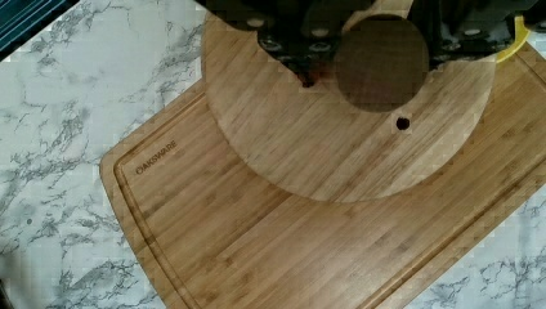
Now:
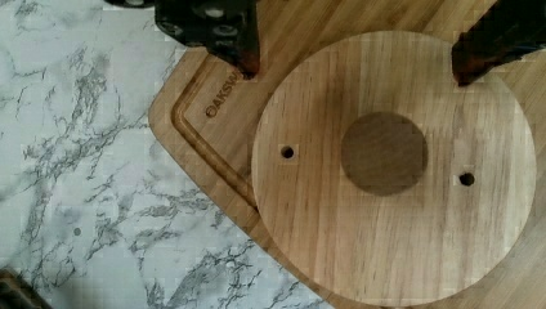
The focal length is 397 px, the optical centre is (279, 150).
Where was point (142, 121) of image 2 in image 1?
[96, 161]
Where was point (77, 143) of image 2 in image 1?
[50, 162]
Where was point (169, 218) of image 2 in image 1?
[92, 230]
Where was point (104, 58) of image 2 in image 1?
[87, 112]
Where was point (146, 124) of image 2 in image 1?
[98, 164]
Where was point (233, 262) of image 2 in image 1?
[123, 270]
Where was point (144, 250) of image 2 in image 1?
[69, 246]
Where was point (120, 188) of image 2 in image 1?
[68, 201]
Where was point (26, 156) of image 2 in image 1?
[12, 160]
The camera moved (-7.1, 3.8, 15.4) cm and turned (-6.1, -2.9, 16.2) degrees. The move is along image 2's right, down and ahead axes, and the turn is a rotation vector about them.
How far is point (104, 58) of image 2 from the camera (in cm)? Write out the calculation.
Same point in image 1: (87, 112)
Lens distortion: small
Without the rotation = (87, 112) rotated by (6.1, 2.9, -16.2) degrees = (101, 123)
Disparity in y = 123 - 58 = 65 px
Pixels from centre = 123 - 150 = -27 px
Depth = (focal length * move down - pixels from centre * move ahead) / disparity = (397 * 3.8 - (-27) * 15.4) / 65 = (1508.6 - (-415.8)) / 65 = 1924.4 / 65 = 29.6 cm
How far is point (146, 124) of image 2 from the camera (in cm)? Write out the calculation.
Same point in image 1: (98, 164)
Lens distortion: small
Without the rotation = (98, 164) rotated by (6.1, 2.9, -16.2) degrees = (127, 168)
Disparity in y = 168 - 124 = 44 px
Pixels from centre = 168 - 150 = 18 px
Depth = (focal length * move down - pixels from centre * move ahead) / disparity = (397 * 3.8 - 18 * 15.4) / 44 = (1508.6 - 277.2) / 44 = 1231.4 / 44 = 28.0 cm
